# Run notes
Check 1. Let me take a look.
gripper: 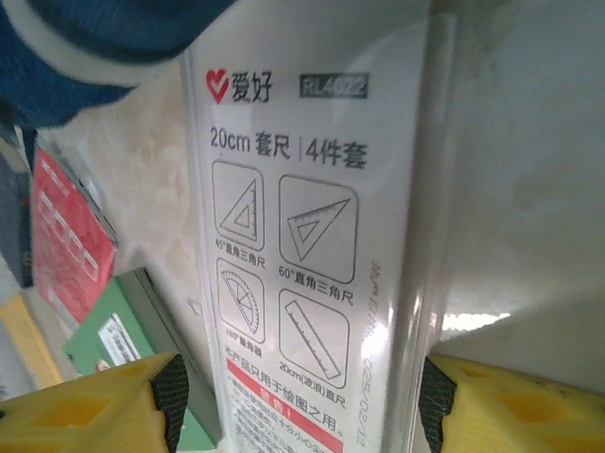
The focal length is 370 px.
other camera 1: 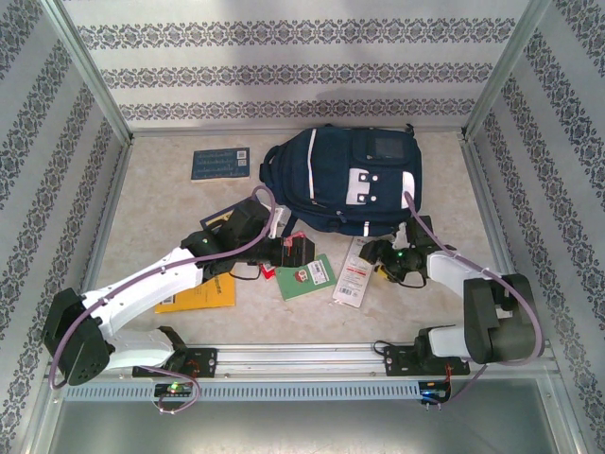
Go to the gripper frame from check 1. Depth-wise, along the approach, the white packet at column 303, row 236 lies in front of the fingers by 21 mm.
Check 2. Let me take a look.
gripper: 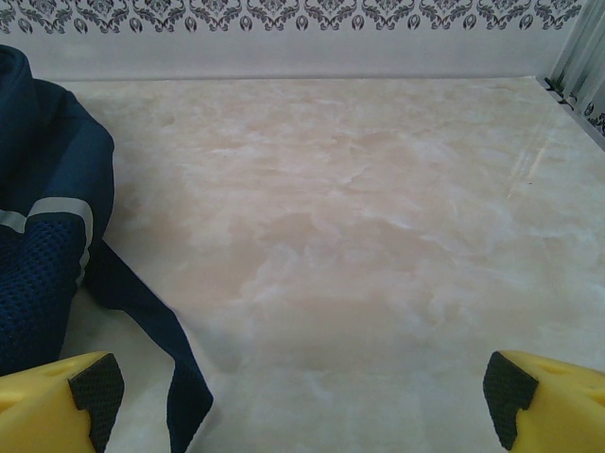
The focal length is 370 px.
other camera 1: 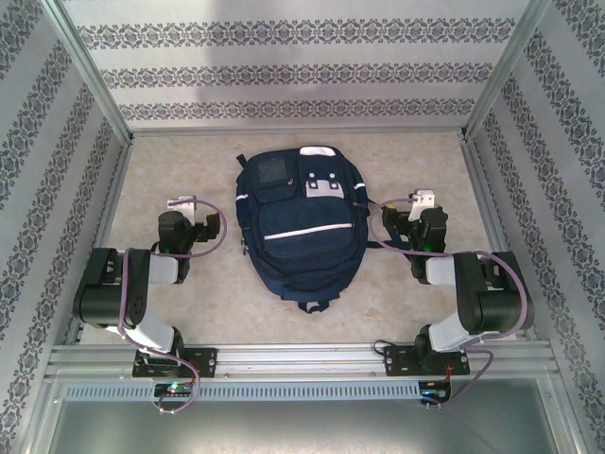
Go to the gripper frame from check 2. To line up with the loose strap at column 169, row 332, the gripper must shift left.
